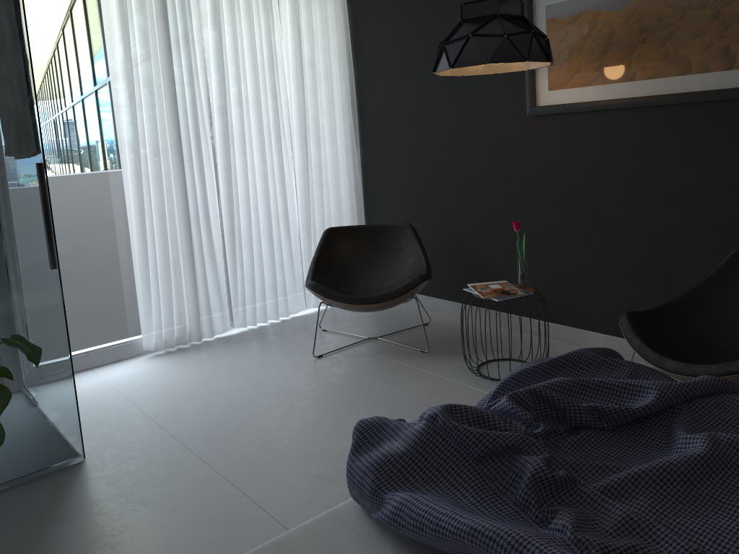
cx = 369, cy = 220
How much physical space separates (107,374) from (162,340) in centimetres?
42

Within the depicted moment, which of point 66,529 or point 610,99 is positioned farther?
point 610,99

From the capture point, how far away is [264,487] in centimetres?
240

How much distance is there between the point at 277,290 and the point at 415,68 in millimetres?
1838

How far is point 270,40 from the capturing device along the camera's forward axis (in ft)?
14.4

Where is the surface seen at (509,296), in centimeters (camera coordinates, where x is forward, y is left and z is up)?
(318, -70, -38)

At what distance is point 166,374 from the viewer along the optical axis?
12.1 ft

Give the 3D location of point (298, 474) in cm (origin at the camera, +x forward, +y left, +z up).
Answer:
(248, 28, -99)

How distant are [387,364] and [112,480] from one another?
1.56 m

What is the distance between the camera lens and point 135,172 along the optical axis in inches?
153

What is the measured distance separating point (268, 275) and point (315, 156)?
943 mm

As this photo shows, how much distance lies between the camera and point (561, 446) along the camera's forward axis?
149 cm

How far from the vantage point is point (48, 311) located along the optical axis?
260 cm

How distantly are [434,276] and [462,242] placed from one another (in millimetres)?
390

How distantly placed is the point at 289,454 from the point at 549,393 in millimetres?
1453

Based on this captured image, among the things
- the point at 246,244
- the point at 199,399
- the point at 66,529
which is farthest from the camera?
the point at 246,244

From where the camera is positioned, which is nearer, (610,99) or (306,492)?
(306,492)

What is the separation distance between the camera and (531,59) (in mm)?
2915

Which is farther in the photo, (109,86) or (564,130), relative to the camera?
(109,86)

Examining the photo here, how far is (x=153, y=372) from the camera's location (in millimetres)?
3731

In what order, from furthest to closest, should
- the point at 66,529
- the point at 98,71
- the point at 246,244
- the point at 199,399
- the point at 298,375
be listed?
the point at 246,244 → the point at 98,71 → the point at 298,375 → the point at 199,399 → the point at 66,529

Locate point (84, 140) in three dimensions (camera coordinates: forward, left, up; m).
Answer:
(3.83, 1.71, 0.48)

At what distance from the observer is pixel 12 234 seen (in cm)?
250
